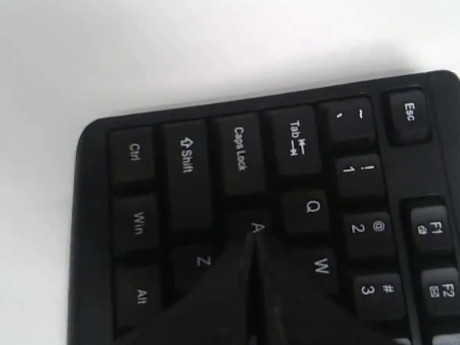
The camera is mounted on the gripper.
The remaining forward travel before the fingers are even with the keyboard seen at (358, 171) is 17 mm.
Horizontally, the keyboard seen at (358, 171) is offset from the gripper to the right.
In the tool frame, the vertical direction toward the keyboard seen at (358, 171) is up.
